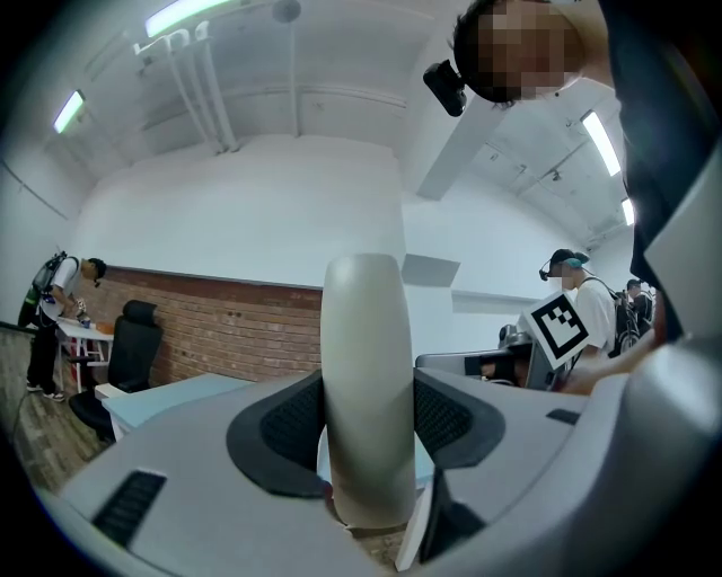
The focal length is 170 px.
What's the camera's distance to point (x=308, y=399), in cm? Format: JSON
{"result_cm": 8.5}
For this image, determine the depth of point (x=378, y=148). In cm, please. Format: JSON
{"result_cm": 156.2}
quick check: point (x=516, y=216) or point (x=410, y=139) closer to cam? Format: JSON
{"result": "point (x=410, y=139)"}
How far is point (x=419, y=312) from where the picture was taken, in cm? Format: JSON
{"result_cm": 106.9}
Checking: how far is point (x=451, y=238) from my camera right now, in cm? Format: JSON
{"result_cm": 109.6}
